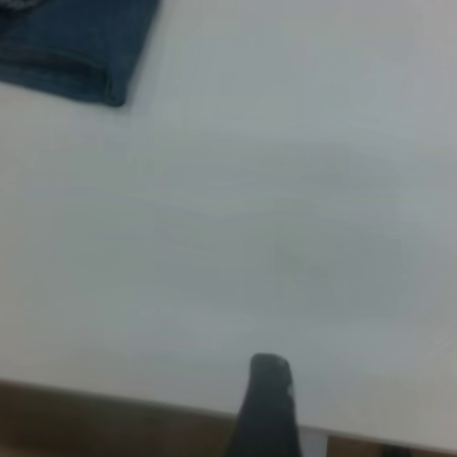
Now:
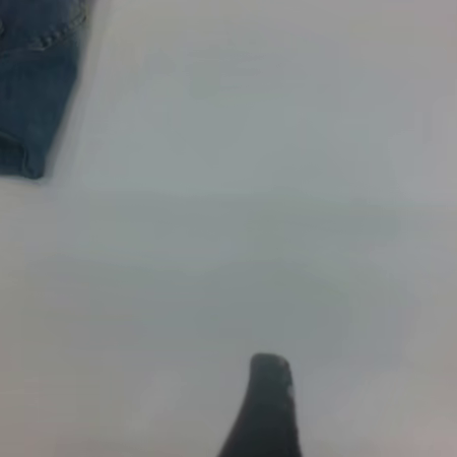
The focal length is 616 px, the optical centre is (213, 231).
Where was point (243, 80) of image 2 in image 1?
[328, 9]
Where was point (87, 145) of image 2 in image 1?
[168, 74]
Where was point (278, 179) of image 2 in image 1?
[360, 114]
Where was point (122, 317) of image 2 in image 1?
[198, 245]
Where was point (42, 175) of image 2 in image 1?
[123, 103]
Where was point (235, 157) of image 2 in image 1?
[316, 90]
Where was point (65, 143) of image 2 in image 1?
[146, 72]
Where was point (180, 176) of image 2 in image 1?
[259, 108]
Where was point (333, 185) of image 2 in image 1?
[418, 122]
